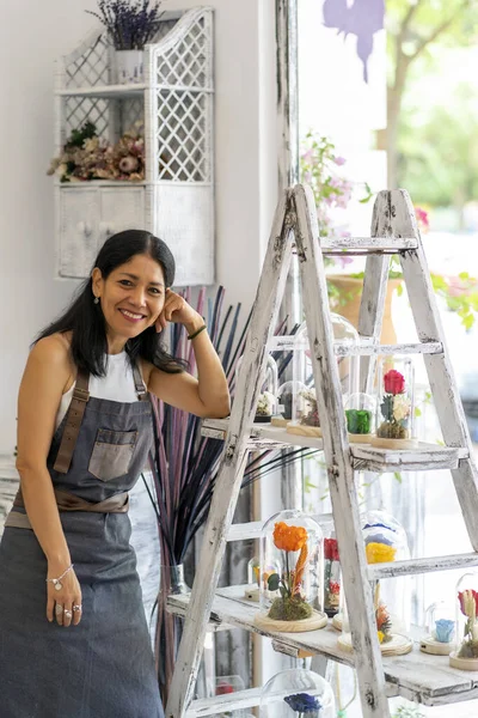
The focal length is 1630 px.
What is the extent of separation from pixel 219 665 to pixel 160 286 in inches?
76.2

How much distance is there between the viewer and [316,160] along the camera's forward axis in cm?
500

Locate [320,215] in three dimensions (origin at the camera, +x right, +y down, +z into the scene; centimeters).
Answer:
(25, -44, 496)

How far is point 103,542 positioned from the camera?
3818 mm

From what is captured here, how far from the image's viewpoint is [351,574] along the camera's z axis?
3.09 metres

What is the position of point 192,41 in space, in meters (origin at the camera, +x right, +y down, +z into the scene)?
(-0.14, -1.00, 5.11)

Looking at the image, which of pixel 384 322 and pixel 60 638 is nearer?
pixel 60 638

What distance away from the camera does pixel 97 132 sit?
561cm

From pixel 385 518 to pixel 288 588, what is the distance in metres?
0.37

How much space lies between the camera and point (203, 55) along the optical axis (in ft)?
17.0

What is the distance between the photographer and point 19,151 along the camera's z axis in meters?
5.57

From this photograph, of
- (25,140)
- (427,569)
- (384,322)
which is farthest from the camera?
(25,140)

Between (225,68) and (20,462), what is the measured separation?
199 cm

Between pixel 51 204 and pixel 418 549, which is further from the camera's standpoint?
pixel 51 204

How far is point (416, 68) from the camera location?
448 cm

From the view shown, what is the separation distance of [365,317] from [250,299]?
4.56 feet

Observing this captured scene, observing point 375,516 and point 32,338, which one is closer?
point 375,516

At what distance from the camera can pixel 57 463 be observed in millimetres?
3676

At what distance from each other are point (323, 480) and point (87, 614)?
149 centimetres

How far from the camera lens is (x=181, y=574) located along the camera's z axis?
4.63 metres

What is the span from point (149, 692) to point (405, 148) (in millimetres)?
1672

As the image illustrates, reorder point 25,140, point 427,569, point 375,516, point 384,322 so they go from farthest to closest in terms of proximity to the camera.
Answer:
point 25,140
point 384,322
point 375,516
point 427,569

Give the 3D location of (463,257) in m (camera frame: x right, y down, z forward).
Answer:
(0.60, -0.27, 4.37)
